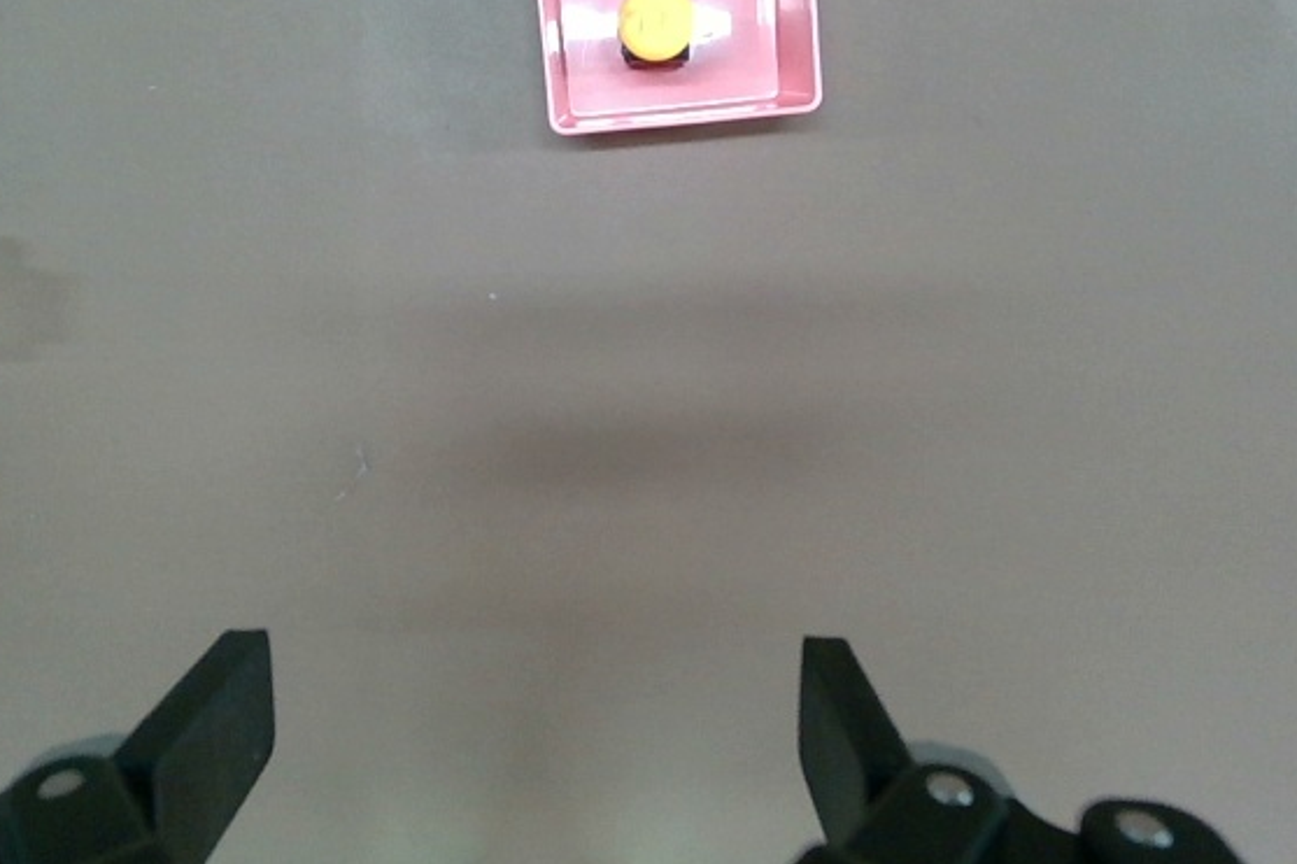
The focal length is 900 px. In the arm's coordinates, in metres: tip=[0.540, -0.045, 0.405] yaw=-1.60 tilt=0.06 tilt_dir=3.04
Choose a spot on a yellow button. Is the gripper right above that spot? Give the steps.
Yellow button: at (657, 8)
Going straight down, the gripper lands at: (583, 311)
Gap right in the image ≈ 0.041 m
Gap up in the image ≈ 0.168 m
Image right, in the arm's axes = (cos(yaw), sin(yaw)) = (cos(-1.60), sin(-1.60)) = (-0.029, -1.000)
Image up, in the arm's axes = (-sin(yaw), cos(yaw)) = (1.000, -0.029)
Move = gap right * image right + gap up * image up = 0.041 * (-0.029, -1.000) + 0.168 * (1.000, -0.029) = (0.167, -0.046) m
Goal = tip + move = (0.540, -0.045) + (0.167, -0.046) = (0.707, -0.091) m
Distance to move = sqrt(0.167^2 + (-0.046)^2) = 0.173 m
Lined up (within 0.02 m)? 0.173 >= 0.02, so no
